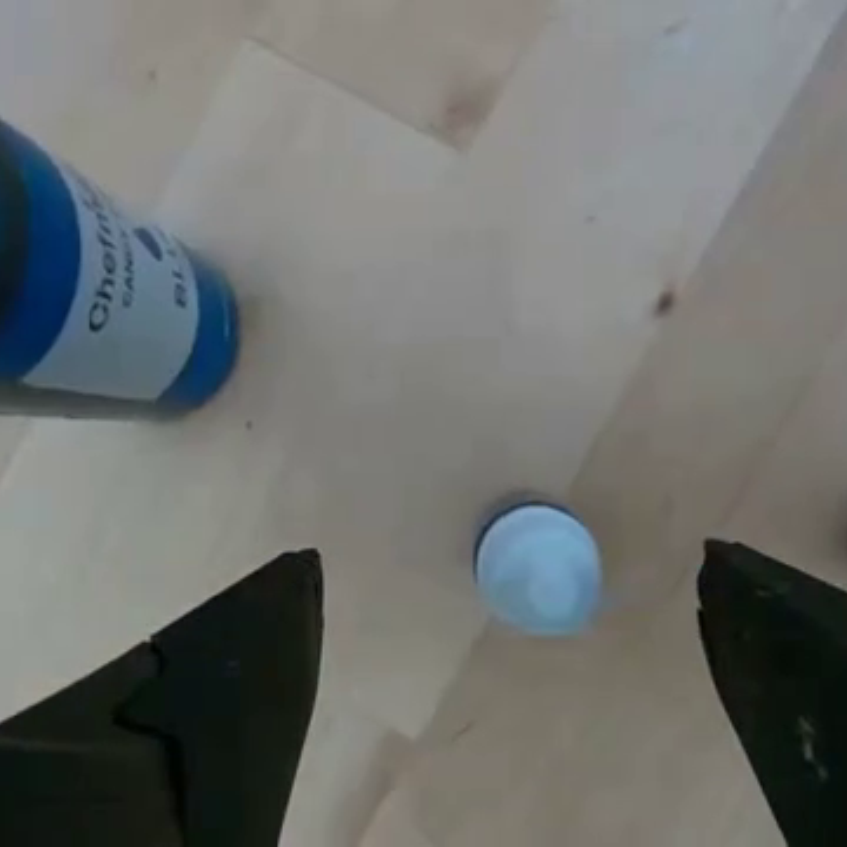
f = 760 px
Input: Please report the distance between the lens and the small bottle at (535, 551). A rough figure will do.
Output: Close to 12 cm.
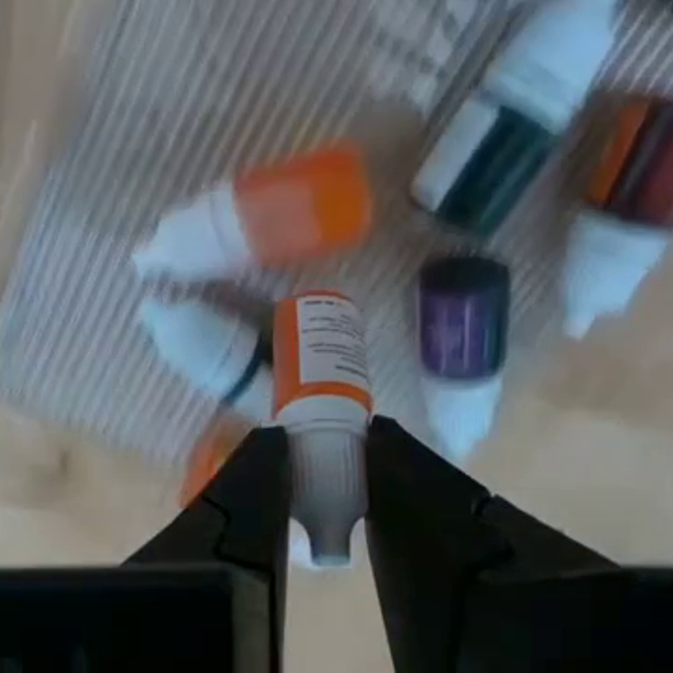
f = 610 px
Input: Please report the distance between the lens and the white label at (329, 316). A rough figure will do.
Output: Close to 11 cm.
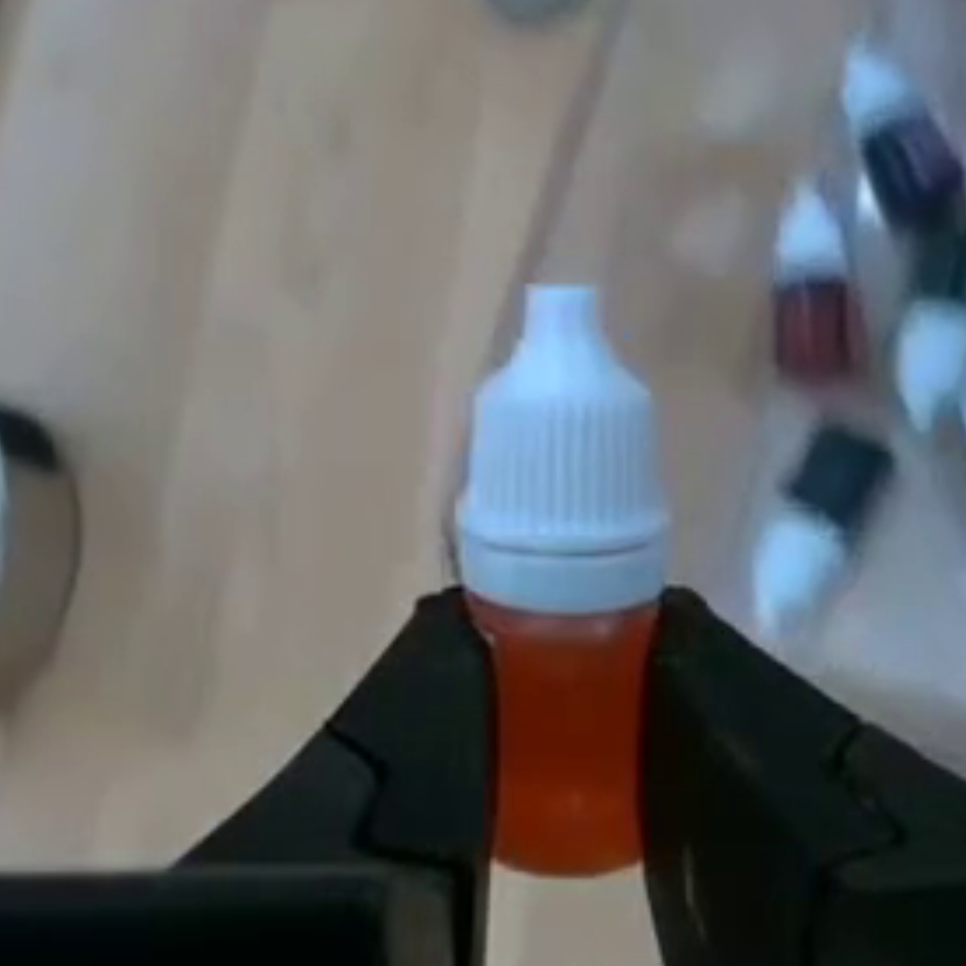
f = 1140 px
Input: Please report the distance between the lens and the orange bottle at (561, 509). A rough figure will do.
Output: Close to 10 cm.
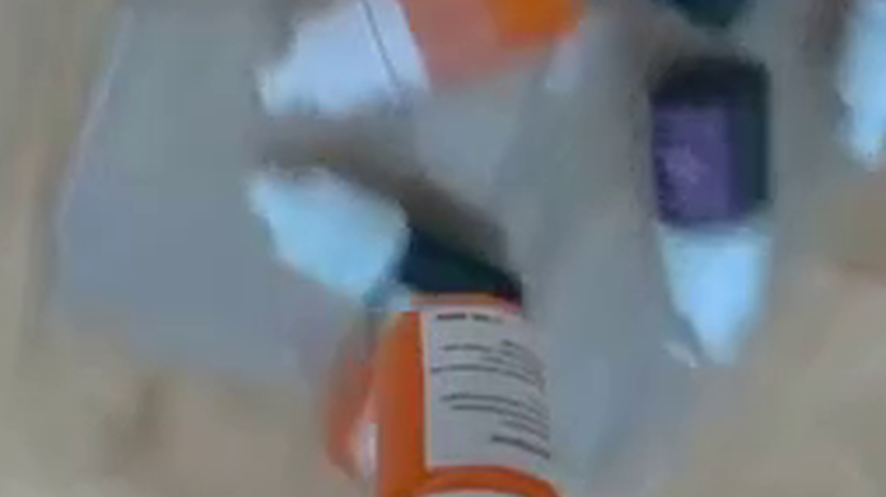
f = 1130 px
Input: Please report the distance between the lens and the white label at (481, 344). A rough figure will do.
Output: Close to 11 cm.
